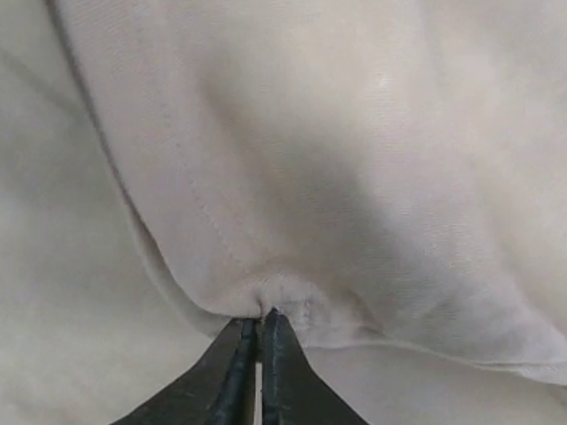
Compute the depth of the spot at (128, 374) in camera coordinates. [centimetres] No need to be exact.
I'd say 17 centimetres.

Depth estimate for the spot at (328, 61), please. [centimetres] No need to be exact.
Somewhere near 15 centimetres.

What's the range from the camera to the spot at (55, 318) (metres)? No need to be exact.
0.17 metres.

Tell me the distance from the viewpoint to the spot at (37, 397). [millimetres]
About 169 millimetres from the camera.

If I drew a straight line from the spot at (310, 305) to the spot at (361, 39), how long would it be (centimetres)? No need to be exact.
Roughly 7 centimetres.

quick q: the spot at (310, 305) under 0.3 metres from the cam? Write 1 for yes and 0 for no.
1

